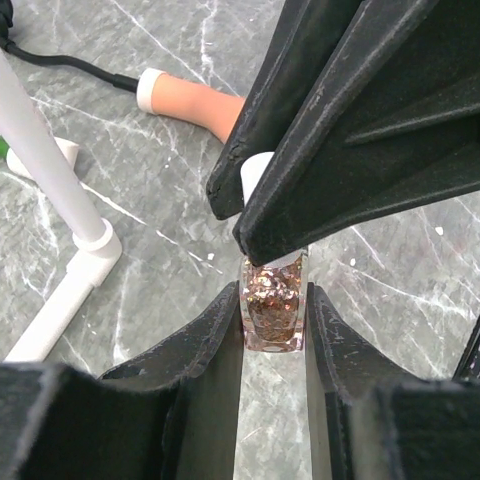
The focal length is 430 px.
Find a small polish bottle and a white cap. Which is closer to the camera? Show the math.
Small polish bottle: pixel (271, 284), depth ~ 12.9 cm
White cap: pixel (151, 74), depth ~ 47.0 cm
Depths: 12.9 < 47.0
Answer: small polish bottle
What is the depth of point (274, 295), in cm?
12.9
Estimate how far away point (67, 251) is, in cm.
41.7
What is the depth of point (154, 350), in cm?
8.9
